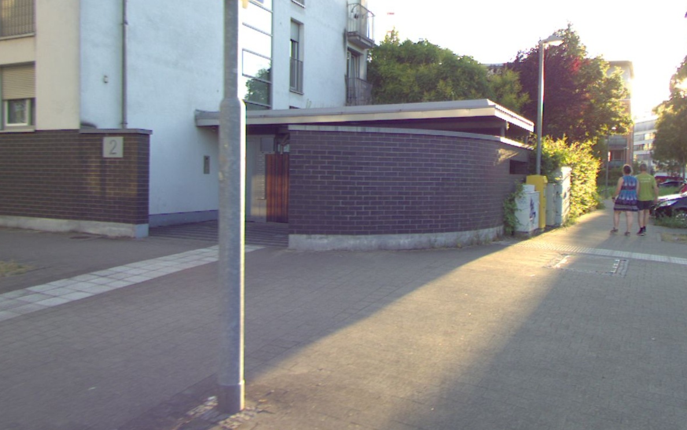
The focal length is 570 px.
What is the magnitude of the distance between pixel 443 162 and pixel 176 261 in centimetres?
476

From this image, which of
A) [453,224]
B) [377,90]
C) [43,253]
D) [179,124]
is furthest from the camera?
[377,90]

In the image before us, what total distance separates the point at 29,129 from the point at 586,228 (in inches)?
504

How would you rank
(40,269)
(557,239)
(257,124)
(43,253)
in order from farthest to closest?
(257,124)
(557,239)
(43,253)
(40,269)

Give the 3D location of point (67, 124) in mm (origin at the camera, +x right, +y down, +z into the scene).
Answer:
(-5441, -1723, 11209)

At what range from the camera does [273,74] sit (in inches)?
680

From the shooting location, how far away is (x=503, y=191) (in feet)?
38.5

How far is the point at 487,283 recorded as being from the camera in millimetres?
7165

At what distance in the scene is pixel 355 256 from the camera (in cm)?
884

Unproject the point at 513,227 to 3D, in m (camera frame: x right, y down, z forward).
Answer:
(3.54, 0.23, 12.02)

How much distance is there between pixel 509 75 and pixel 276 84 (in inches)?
408

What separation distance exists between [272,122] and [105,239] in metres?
5.10

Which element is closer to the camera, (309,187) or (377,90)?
(309,187)

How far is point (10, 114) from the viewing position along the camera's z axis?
12.5 metres

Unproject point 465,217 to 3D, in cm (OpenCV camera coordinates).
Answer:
(222, 4, 1042)

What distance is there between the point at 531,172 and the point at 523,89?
37.9 feet

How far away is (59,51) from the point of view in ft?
36.8

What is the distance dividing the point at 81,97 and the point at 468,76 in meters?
13.6

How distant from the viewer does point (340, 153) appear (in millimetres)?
9376

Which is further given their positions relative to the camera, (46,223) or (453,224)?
(46,223)

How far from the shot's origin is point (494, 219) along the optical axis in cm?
1103

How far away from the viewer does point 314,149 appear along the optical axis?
9330 millimetres

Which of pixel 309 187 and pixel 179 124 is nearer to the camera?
pixel 309 187
